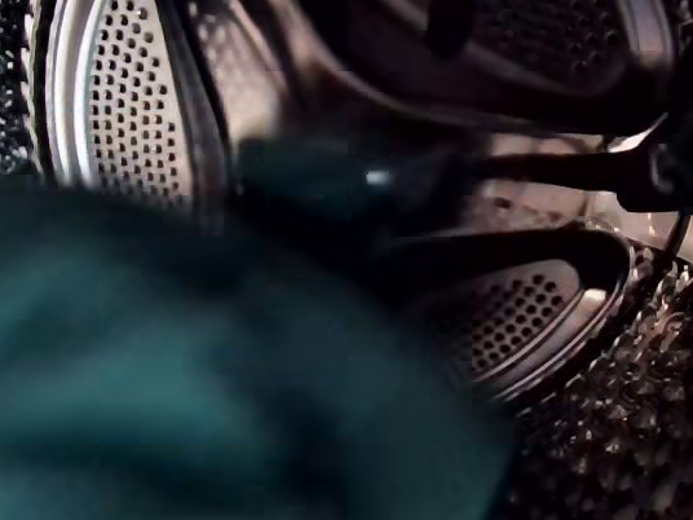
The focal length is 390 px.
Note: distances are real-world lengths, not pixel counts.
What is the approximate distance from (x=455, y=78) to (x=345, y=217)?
0.215 feet

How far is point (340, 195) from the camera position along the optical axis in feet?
0.327

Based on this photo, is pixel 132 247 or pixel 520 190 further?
pixel 520 190

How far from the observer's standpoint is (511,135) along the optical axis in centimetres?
12.1

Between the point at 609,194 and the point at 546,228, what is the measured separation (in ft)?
0.151

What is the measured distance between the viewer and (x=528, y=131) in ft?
0.404

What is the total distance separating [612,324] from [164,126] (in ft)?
0.428

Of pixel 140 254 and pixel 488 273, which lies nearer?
pixel 140 254

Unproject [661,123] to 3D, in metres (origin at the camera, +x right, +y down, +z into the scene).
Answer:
(0.088, -0.038, 0.107)

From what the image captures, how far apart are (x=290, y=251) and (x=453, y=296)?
5.2 centimetres

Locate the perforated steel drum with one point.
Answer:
[128,89]

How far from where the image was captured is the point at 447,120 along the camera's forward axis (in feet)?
0.388

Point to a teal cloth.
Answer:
(167,386)

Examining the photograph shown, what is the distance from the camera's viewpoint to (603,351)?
8.7cm

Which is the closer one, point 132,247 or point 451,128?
point 132,247

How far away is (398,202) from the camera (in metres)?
0.096

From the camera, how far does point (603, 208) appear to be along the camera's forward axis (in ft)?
0.386

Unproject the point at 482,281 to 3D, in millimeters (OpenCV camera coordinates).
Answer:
(34, 5, 96)

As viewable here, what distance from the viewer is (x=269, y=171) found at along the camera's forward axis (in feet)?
0.351
